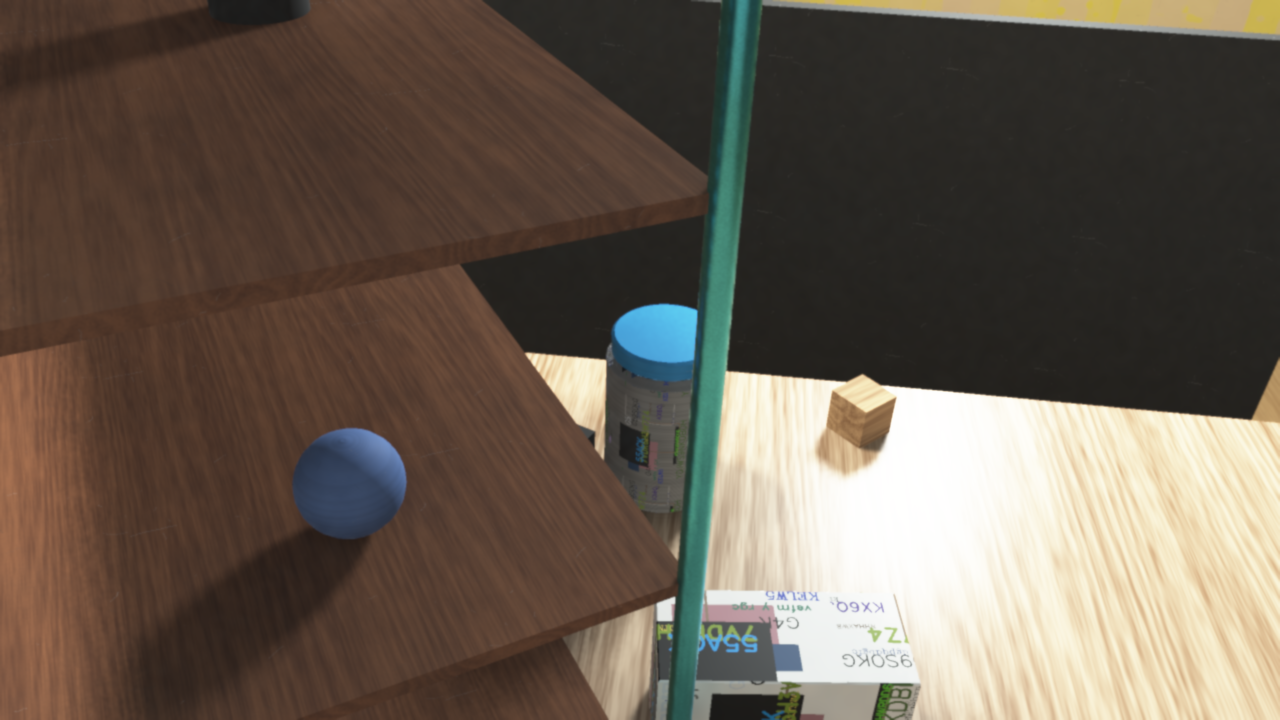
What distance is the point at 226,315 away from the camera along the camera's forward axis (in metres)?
0.605

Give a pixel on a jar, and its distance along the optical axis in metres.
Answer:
[650, 403], 0.695 metres

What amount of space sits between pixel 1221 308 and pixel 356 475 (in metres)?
1.089

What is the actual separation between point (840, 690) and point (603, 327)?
0.808 metres

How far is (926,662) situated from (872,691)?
129mm

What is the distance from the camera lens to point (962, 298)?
1.228 meters

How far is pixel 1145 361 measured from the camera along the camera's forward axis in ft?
4.092

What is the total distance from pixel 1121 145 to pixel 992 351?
276 mm

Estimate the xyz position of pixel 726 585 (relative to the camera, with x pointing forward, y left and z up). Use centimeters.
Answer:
(70.0, -5.7, -14.8)

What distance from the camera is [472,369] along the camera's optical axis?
570 millimetres

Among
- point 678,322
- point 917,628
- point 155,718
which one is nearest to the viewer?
point 155,718

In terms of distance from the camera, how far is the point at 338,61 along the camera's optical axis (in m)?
0.437

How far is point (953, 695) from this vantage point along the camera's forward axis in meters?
0.633

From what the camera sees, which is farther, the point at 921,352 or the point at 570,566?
the point at 921,352

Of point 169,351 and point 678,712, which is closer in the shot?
point 678,712

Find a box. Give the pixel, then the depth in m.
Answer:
(792, 657), 0.548 m

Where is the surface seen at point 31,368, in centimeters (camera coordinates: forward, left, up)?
(55.6, 31.7, -0.4)

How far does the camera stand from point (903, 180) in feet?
3.794

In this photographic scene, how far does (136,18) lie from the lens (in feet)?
1.556
